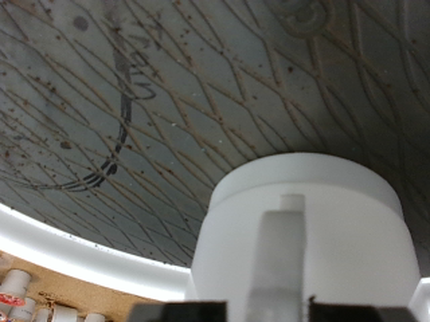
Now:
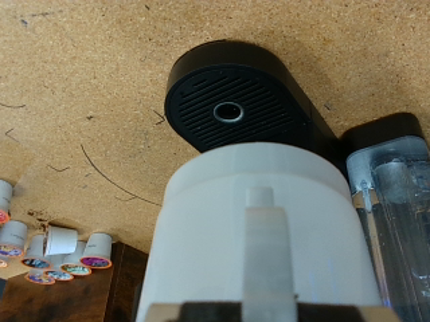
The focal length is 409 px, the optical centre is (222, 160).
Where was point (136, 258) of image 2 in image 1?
out of view
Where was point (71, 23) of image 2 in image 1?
hidden
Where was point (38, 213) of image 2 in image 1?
[47, 295]
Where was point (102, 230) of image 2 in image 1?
[98, 311]
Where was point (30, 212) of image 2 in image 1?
[40, 293]
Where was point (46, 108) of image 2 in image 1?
hidden
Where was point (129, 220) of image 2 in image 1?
[122, 307]
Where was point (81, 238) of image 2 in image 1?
[80, 314]
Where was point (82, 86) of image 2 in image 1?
hidden
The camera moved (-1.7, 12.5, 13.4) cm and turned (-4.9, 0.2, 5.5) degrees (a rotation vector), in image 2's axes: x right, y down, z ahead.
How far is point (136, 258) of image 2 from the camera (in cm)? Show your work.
In image 1: out of view, so can't triangulate
Depth by eye ≈ 71.4 cm
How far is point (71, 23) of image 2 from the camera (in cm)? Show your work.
In image 1: hidden, so can't triangulate
Depth by eye ≈ 33.7 cm
